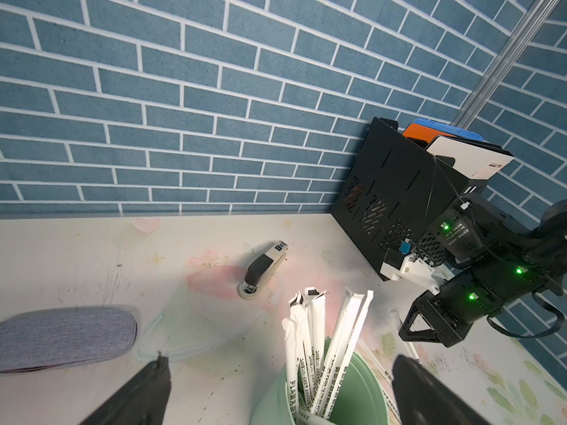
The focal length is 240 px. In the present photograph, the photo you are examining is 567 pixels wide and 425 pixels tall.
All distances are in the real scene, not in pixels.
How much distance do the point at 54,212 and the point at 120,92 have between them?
0.27 m

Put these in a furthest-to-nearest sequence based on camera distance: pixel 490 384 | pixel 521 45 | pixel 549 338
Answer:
pixel 521 45 → pixel 549 338 → pixel 490 384

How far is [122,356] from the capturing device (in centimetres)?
31.0

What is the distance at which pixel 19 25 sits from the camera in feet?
1.04

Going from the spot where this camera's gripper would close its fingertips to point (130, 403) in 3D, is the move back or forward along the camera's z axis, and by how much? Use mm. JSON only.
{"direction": "back", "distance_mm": 26}

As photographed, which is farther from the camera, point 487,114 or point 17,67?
point 487,114

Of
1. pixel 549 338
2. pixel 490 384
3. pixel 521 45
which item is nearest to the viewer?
pixel 490 384

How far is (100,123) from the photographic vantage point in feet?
1.33

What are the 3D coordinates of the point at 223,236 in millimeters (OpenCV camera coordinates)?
(-136, 52, 530)

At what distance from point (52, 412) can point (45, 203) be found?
360mm

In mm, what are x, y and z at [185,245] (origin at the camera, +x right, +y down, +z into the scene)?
(-200, 66, 480)

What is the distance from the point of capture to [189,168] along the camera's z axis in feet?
1.67

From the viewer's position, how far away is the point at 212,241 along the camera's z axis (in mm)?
510

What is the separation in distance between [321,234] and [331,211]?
10.3 cm

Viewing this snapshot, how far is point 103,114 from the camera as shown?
401 millimetres

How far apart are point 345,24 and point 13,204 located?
68.1cm

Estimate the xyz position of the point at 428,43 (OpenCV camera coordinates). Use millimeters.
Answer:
(310, -337, 539)

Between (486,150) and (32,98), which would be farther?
(486,150)

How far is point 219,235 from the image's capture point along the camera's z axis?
1.732 feet

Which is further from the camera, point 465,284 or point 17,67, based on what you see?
point 17,67

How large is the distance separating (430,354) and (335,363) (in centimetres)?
37.8

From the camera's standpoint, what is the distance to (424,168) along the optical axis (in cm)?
47.0

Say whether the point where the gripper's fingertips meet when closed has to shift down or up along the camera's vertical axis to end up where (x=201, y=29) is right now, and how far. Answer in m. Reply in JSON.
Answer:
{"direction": "up", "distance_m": 0.320}

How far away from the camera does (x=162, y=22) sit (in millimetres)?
364

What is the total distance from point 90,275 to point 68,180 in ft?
0.60

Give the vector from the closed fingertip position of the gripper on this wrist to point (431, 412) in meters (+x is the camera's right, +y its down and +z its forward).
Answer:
(0.044, -0.002, -0.026)

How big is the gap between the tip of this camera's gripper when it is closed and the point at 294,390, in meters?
0.14
